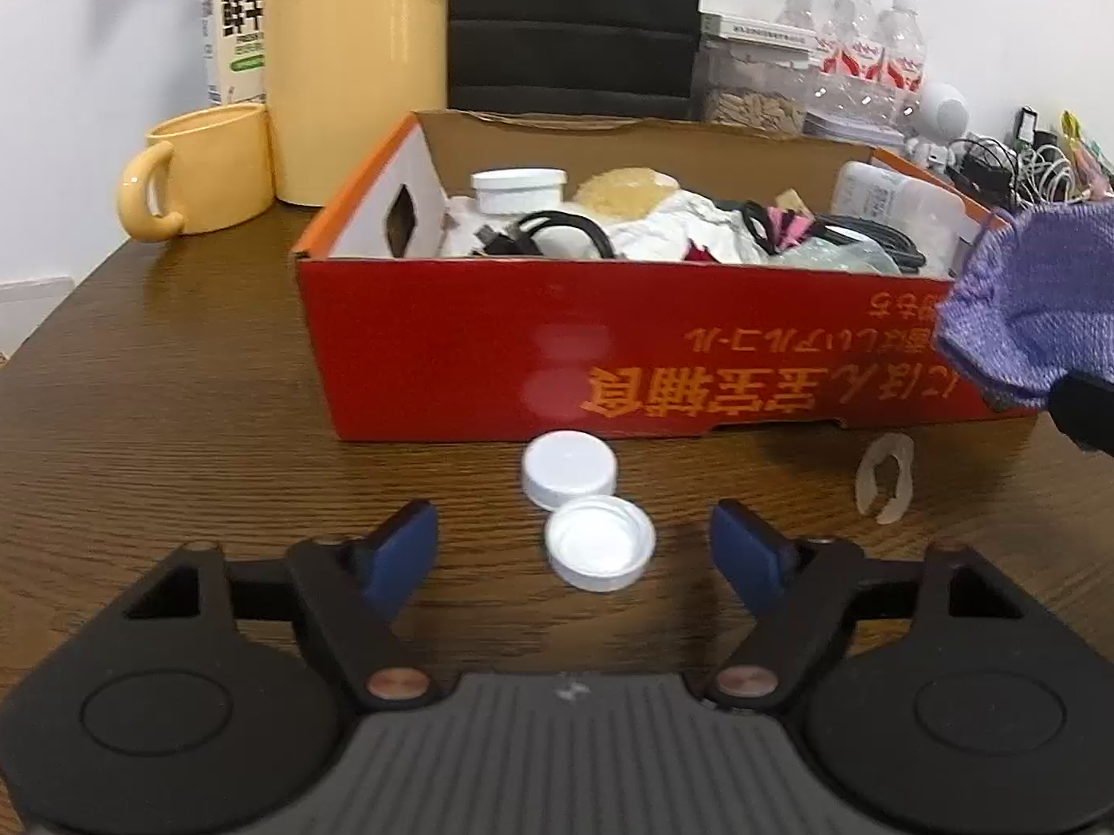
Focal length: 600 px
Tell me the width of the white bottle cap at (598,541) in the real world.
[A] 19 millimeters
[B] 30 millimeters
B
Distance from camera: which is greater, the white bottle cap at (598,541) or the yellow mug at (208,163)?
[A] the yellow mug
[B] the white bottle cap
A
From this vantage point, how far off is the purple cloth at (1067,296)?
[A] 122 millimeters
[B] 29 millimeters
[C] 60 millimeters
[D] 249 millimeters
A
